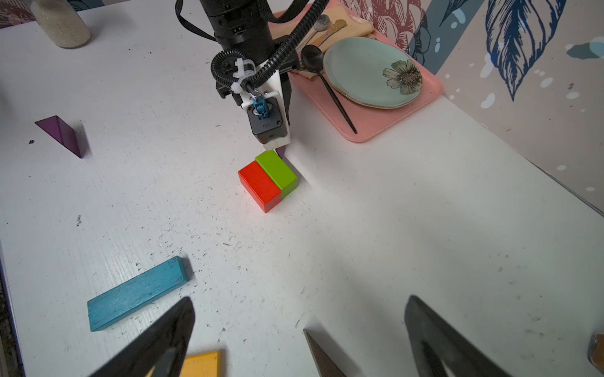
1. What distance along the pointing axis separates the jaws from the pink tray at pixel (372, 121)?
33.2 cm.
2. Shift needed to aim at the pink tray, excluding any forward motion?
Right: 12.7 cm, up: 1.6 cm.
